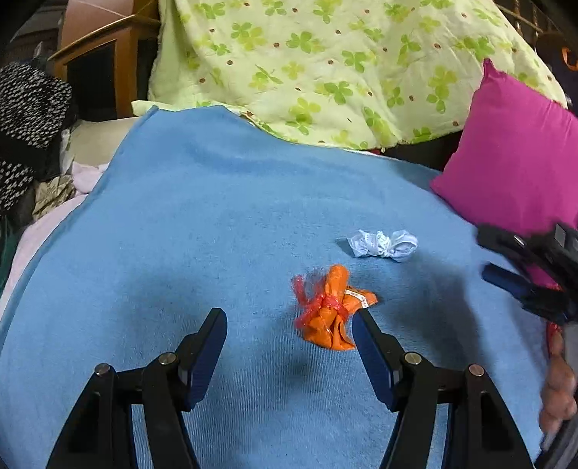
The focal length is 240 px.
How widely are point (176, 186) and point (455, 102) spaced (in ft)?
2.451

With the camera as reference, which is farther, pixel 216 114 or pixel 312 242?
pixel 216 114

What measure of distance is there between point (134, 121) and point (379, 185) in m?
0.647

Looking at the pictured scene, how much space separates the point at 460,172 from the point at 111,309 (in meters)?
0.592

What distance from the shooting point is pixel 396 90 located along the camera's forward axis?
0.634m

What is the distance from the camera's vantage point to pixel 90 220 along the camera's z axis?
0.257 m

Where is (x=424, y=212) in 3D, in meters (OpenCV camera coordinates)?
(0.236, -0.043, 0.360)

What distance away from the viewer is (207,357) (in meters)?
0.080

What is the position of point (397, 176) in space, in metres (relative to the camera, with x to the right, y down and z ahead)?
(0.253, -0.139, 0.495)

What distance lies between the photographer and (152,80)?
0.629 m

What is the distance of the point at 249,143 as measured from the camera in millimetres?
455

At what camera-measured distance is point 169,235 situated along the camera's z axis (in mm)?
251

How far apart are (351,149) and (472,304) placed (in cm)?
57.7

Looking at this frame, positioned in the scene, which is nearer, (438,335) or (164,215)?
(438,335)

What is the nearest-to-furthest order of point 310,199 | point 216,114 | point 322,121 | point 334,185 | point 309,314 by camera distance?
point 309,314, point 310,199, point 334,185, point 216,114, point 322,121

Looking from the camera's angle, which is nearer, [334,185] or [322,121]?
[334,185]

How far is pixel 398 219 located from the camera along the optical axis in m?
0.325

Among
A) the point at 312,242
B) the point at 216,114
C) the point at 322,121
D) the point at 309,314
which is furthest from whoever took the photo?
the point at 322,121

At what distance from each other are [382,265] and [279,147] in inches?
13.94

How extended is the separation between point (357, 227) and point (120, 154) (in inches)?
18.27

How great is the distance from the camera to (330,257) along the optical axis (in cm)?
24.9

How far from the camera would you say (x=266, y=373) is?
0.149m

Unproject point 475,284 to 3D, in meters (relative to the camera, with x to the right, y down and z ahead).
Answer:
(0.252, 0.062, 0.236)
